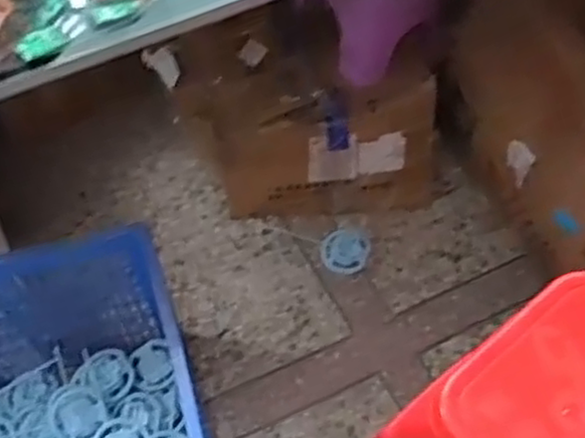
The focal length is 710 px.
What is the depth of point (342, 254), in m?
1.54
